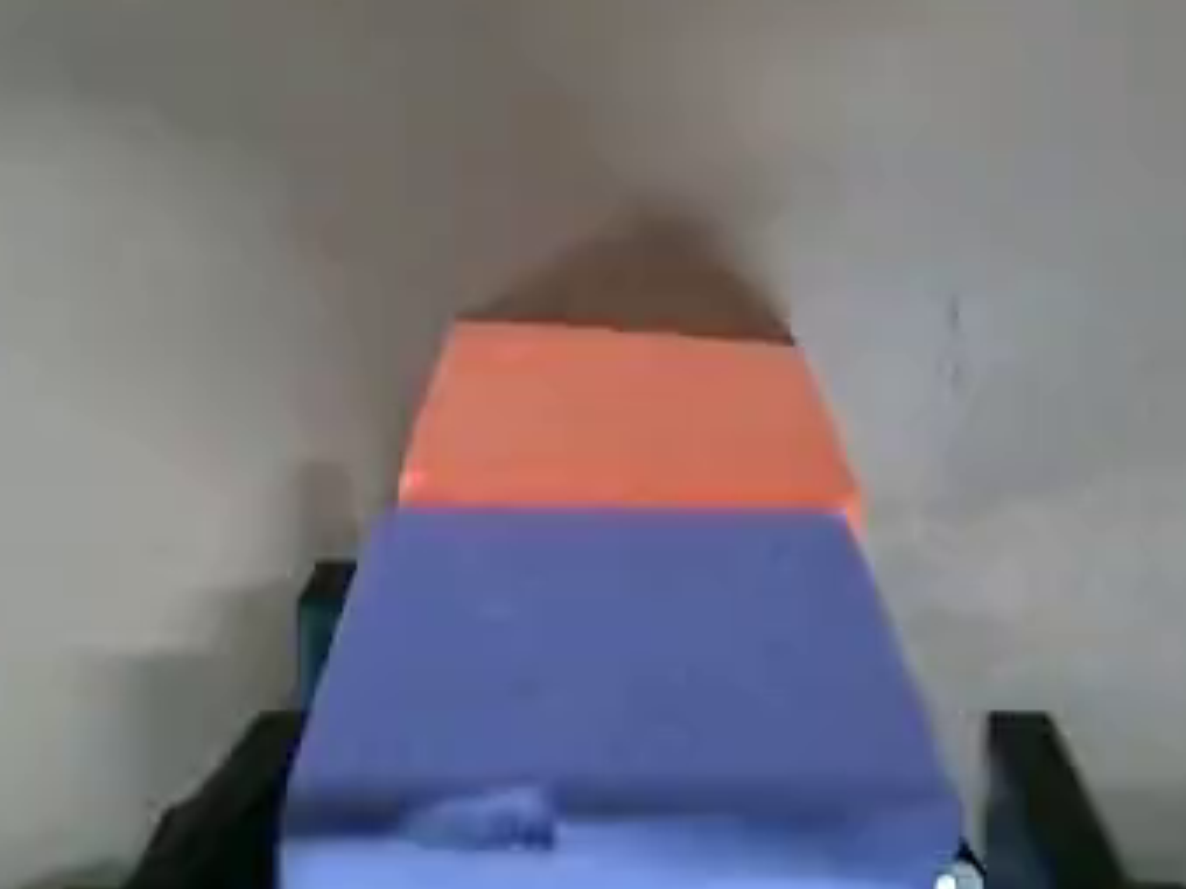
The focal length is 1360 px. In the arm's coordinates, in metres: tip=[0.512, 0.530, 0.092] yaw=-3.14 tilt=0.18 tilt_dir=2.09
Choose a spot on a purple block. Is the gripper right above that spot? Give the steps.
Purple block: at (613, 810)
Spot straight below the gripper: (665, 743)
Offset right in the picture ≈ -0.006 m
Offset up in the picture ≈ 0.019 m, after correcting for the viewing angle (in raw pixels, the point is below the landing spot)
Picture right, in the arm's axes = (cos(yaw), sin(yaw)) = (cos(-3.14), sin(-3.14)) = (-1.000, -0.002)
Picture up, in the arm's axes = (-sin(yaw), cos(yaw)) = (0.002, -1.000)
Move = offset right * picture right + offset up * picture up = -0.006 * (-1.000, -0.002) + 0.019 * (0.002, -1.000) = (0.006, -0.019) m
Target = tip + move = (0.512, 0.530) + (0.006, -0.019) = (0.518, 0.511) m
Distance to move = sqrt(0.006^2 + (-0.019)^2) = 0.01992 m
Lined up (within 0.02 m)? 0.01992 < 0.02, so yes
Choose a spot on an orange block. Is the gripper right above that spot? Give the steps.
Orange block: at (634, 425)
Spot straight below the gripper: (665, 743)
Offset right in the picture ≈ -0.002 m
Offset up in the picture ≈ 0.019 m
Picture right, in the arm's axes = (cos(yaw), sin(yaw)) = (cos(-3.14), sin(-3.14)) = (-1.000, -0.002)
Picture up, in the arm's axes = (-sin(yaw), cos(yaw)) = (0.002, -1.000)
Move = offset right * picture right + offset up * picture up = -0.002 * (-1.000, -0.002) + 0.019 * (0.002, -1.000) = (0.002, -0.019) m
Target = tip + move = (0.512, 0.530) + (0.002, -0.019) = (0.514, 0.511) m
Distance to move = sqrt(0.002^2 + (-0.019)^2) = 0.019 m
Lined up (within 0.02 m)? 0.019 < 0.02, so yes
